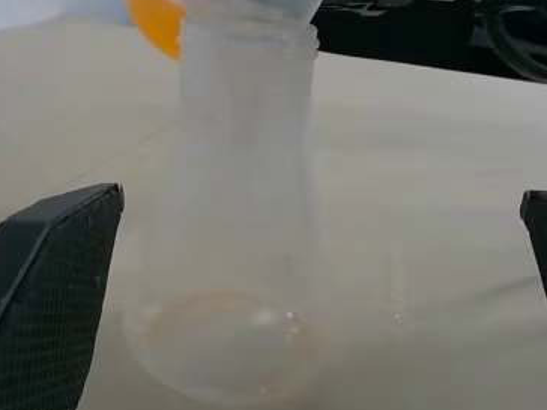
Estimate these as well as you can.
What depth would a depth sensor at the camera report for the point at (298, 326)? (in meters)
0.266m
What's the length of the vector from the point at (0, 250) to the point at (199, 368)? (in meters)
0.176m
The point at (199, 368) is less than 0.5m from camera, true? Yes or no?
Yes
